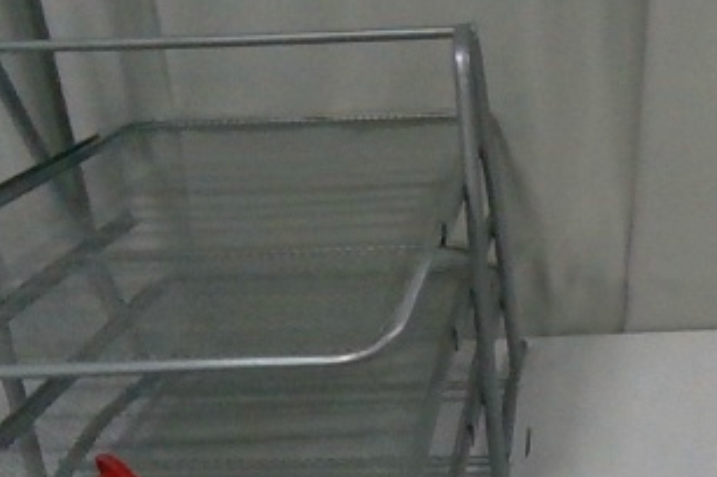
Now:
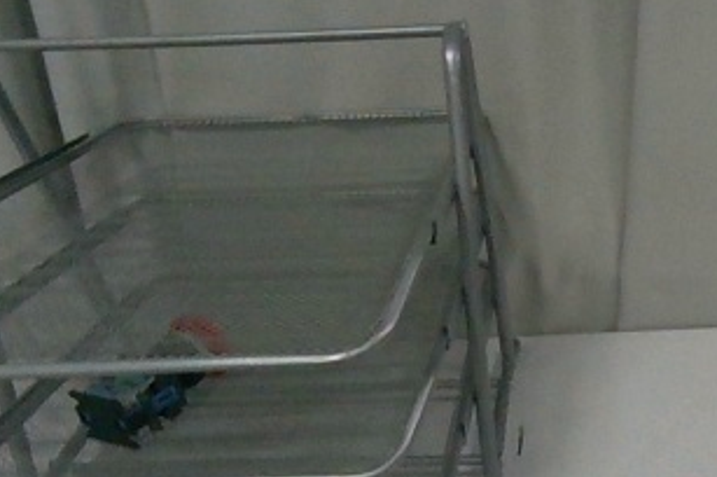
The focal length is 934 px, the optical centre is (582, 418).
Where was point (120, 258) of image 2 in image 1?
[129, 258]
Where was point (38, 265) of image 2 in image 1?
[48, 265]
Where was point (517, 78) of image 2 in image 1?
[525, 80]
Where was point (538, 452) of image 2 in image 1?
[545, 453]
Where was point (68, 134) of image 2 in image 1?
[78, 134]
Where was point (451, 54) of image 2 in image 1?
[461, 56]
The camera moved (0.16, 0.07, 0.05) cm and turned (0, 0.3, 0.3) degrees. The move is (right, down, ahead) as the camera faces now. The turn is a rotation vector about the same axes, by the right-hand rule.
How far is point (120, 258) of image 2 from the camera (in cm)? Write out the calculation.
Match in image 1: (129, 258)
Lens distortion: small
Without the rotation = (129, 258) rotated by (0, -0.3, -0.3) degrees = (122, 260)
Disparity in x = 122 - 120 = 2 px, too small to triangulate
Depth ≈ 62.4 cm
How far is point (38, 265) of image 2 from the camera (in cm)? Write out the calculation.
Match in image 1: (48, 265)
Lens distortion: small
Without the rotation = (48, 265) rotated by (0, -0.3, -0.3) degrees = (41, 267)
Disparity in x = 41 - 38 = 3 px, too small to triangulate
Depth ≈ 52.8 cm
